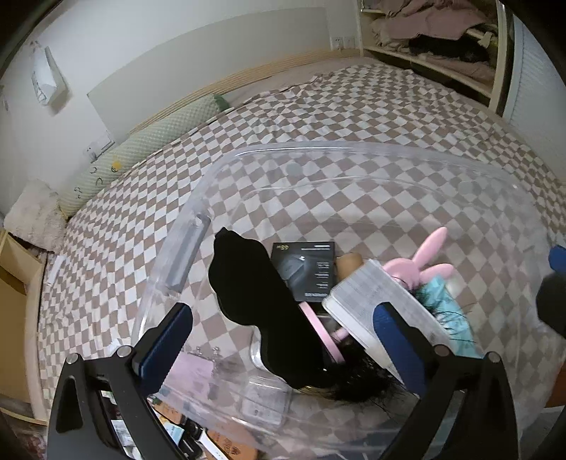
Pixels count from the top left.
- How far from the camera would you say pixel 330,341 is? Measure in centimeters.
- Approx. 20.7 centimeters
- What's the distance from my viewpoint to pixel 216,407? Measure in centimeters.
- Approx. 25.8 centimeters
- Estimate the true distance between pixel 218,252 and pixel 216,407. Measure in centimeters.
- Approx. 25.4 centimeters
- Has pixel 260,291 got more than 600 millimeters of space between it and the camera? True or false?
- False
